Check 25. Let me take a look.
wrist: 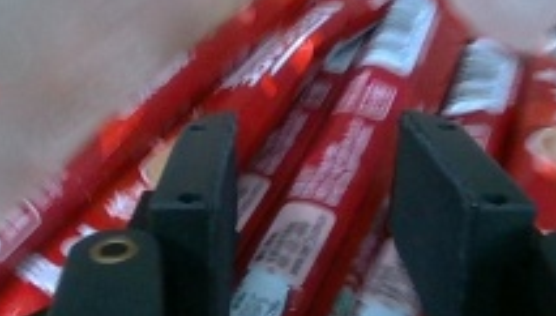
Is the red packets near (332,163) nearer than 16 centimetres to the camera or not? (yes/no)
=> Yes.
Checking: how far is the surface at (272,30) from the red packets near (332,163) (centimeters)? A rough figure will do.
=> 4 centimetres.
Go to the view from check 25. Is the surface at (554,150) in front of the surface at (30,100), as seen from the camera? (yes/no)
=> No.
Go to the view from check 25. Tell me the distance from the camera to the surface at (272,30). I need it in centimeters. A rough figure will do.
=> 14 centimetres.
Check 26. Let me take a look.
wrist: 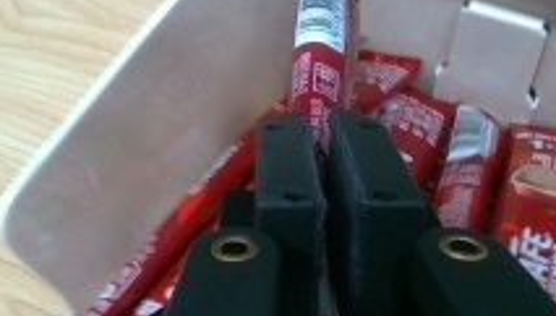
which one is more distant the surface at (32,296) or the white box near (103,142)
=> The surface at (32,296).
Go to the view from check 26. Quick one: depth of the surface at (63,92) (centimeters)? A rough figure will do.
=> 28 centimetres.
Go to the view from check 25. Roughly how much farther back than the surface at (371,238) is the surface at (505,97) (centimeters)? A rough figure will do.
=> 3 centimetres.
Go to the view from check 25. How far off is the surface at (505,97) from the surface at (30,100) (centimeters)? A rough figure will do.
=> 11 centimetres.
